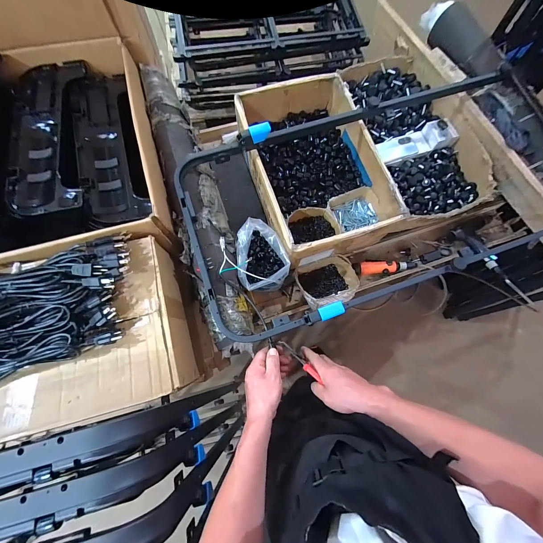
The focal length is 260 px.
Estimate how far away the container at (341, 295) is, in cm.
78.7
